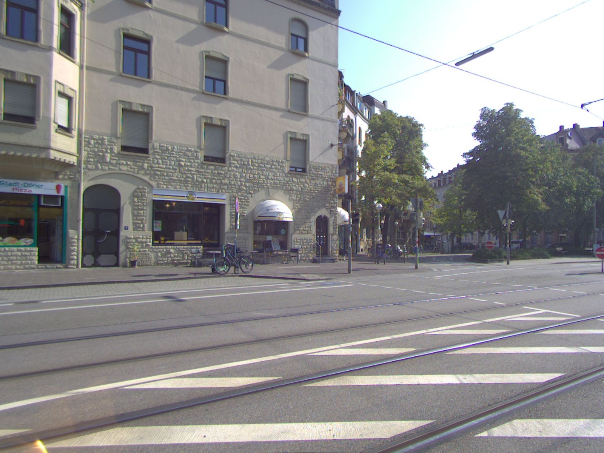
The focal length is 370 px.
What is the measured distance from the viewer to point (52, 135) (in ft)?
49.8

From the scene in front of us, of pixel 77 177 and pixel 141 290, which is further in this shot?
pixel 77 177

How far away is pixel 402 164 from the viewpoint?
4269cm

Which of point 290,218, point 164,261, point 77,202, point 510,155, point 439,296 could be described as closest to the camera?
point 439,296

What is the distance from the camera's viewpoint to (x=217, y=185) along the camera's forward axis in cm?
1947

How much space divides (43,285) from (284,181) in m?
12.8

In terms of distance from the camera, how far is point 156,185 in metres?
17.9

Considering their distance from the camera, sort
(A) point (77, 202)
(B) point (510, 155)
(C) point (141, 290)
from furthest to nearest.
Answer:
(B) point (510, 155), (A) point (77, 202), (C) point (141, 290)

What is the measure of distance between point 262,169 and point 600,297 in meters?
15.9

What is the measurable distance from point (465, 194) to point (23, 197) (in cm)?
3216

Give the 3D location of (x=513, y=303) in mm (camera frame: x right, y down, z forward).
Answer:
(4688, 1651, 8153)

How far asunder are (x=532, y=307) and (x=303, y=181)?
15.9 meters

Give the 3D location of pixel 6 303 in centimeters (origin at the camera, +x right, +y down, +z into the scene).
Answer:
(-716, 180, 913)

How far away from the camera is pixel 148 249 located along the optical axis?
17.7 m

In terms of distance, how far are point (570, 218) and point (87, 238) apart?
4926 centimetres

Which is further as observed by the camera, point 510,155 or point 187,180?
point 510,155

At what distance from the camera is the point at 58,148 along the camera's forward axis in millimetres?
15365

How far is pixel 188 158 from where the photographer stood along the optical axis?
1875cm

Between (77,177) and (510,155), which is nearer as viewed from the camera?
(77,177)

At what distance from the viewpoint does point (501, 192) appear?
33060 mm

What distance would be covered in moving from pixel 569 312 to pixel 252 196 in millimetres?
15823

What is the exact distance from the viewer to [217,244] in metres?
20.3

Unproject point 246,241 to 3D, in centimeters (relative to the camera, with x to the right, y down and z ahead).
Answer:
(-302, 79, 2018)
